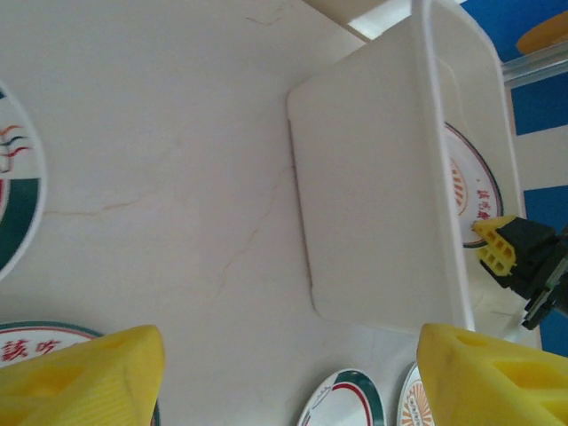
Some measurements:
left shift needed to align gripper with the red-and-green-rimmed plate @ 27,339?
Yes

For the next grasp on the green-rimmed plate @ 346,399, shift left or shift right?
right

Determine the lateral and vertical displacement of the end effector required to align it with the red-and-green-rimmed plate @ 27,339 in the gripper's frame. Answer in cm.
left: 15.7; down: 8.7

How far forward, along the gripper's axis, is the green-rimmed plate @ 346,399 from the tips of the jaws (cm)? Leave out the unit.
21.1

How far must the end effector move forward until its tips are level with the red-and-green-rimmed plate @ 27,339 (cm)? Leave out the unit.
8.4

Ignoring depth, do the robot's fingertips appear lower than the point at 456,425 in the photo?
No

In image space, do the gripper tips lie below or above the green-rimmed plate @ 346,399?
Above

